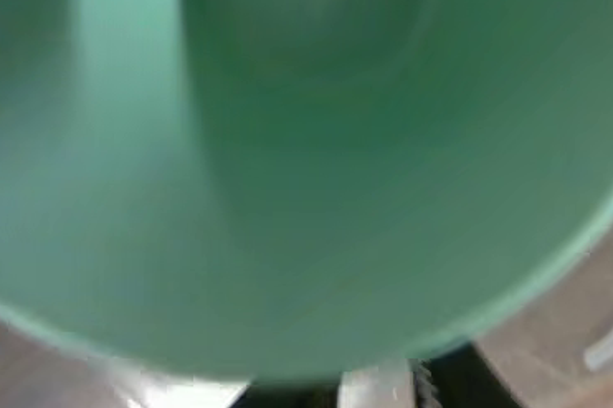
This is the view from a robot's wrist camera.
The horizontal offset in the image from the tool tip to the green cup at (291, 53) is 2.2 cm left.
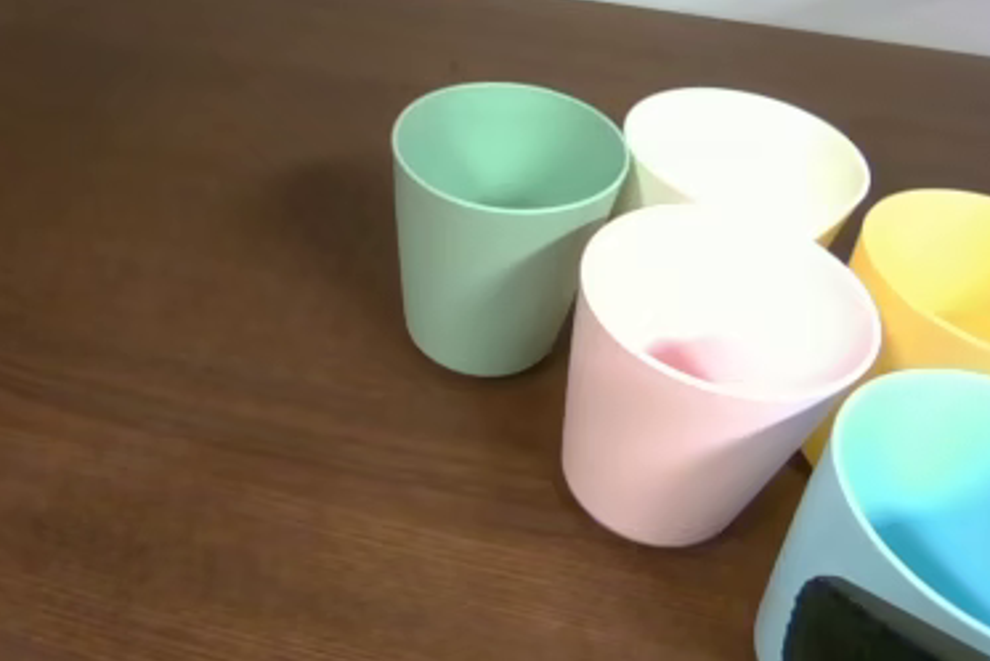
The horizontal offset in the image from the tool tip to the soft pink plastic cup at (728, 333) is 10.8 cm right.
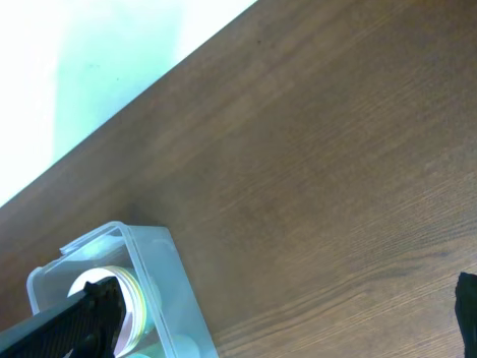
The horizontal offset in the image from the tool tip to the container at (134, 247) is 17.9 cm left.
